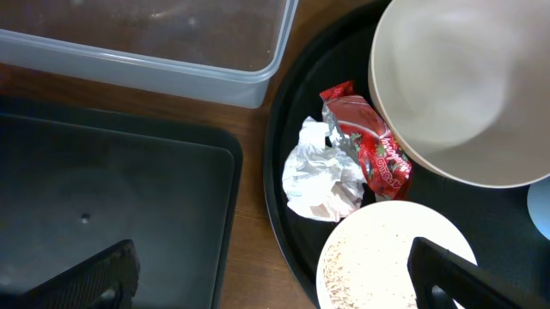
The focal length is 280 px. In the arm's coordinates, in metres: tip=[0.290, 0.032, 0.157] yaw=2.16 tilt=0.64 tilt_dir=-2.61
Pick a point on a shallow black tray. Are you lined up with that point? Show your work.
Shallow black tray: at (485, 211)
Going straight down, the gripper lands at: (265, 223)
Gap right in the image ≈ 0.215 m
Gap up in the image ≈ 0.012 m
Image right, in the arm's axes = (cos(yaw), sin(yaw)) = (cos(2.16), sin(2.16)) = (-0.556, 0.831)
Image up, in the arm's axes = (-sin(yaw), cos(yaw)) = (-0.831, -0.556)
Move = gap right × image right + gap up × image up = 0.215 × (-0.556, 0.831) + 0.012 × (-0.831, -0.556) = (-0.130, 0.172) m
Target = tip + move = (0.290, 0.032) + (-0.130, 0.172) = (0.160, 0.204) m
Distance to move = √((-0.130)² + 0.172²) = 0.216 m
Lined up (within 0.02 m)? 0.216 ≥ 0.02, so no
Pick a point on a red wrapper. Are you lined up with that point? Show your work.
Red wrapper: at (384, 162)
Going straight down, the gripper lands at: (265, 223)
Gap right in the image ≈ 0.100 m
Gap up in the image ≈ 0.053 m
Image right, in the arm's axes = (cos(yaw), sin(yaw)) = (cos(2.16), sin(2.16)) = (-0.556, 0.831)
Image up, in the arm's axes = (-sin(yaw), cos(yaw)) = (-0.831, -0.556)
Move = gap right × image right + gap up × image up = 0.100 × (-0.556, 0.831) + 0.053 × (-0.831, -0.556) = (-0.100, 0.054) m
Target = tip + move = (0.290, 0.032) + (-0.100, 0.054) = (0.190, 0.086) m
Distance to move = √((-0.100)² + 0.054²) = 0.114 m
Lined up (within 0.02 m)? 0.114 ≥ 0.02, so no
